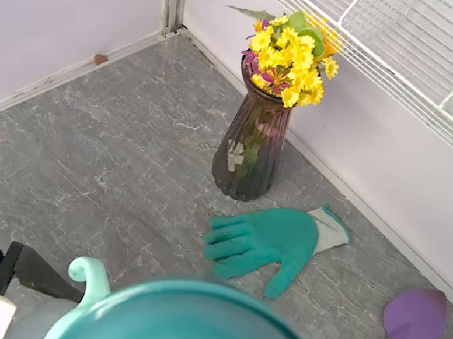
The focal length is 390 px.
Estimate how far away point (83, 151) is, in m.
0.648
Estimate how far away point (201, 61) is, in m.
0.784
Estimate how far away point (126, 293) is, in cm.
8.5
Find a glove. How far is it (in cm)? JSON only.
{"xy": [254, 239], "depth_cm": 57.9}
